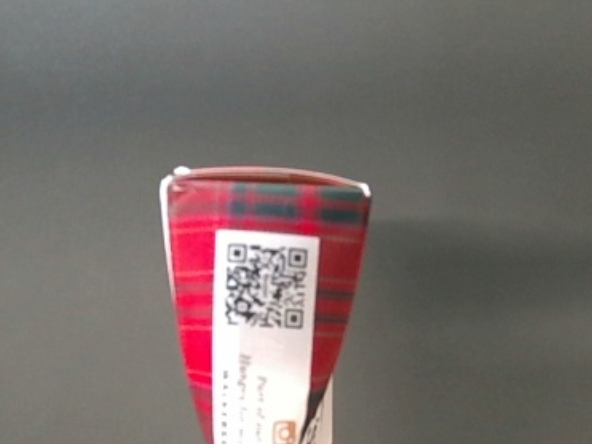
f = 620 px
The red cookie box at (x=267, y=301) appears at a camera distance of 11.5 cm.
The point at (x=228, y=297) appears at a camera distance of 11.5 cm.
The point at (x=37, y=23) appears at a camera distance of 37.5 cm.
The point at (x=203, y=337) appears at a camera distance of 11.7 cm.
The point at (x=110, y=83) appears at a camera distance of 37.1 cm.
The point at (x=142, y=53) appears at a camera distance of 36.9 cm.
